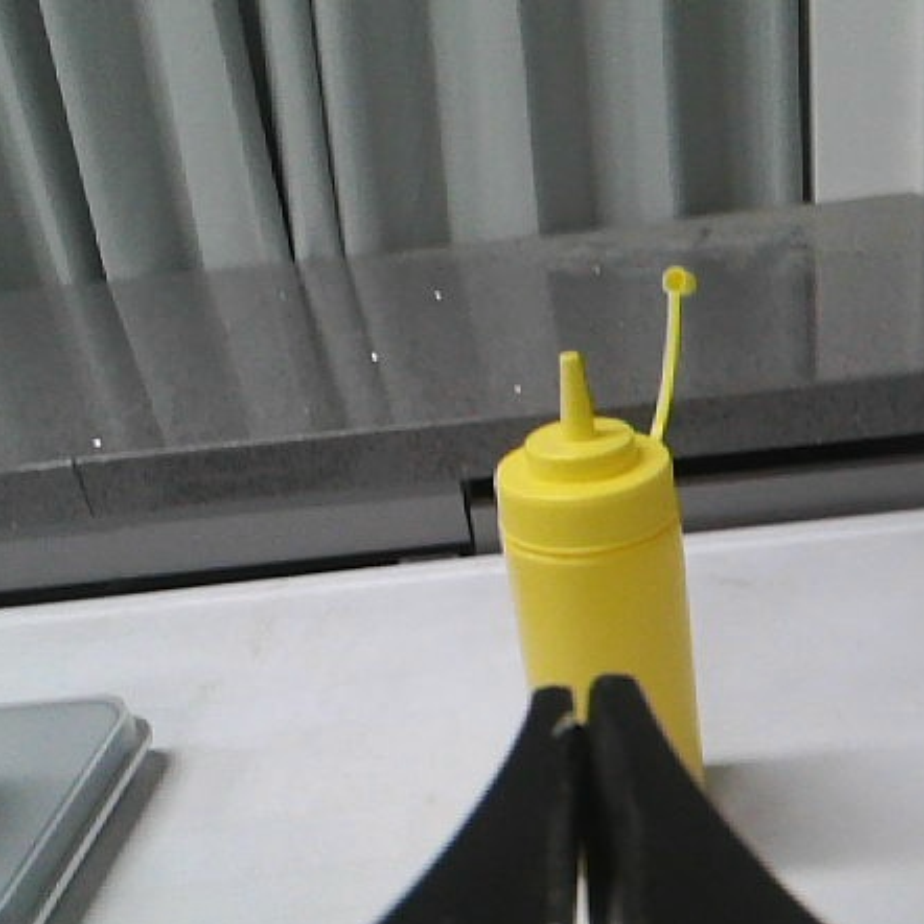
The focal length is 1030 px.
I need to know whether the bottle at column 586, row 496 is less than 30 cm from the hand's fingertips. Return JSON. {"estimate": true}
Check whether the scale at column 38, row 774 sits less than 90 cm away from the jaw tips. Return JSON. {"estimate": true}
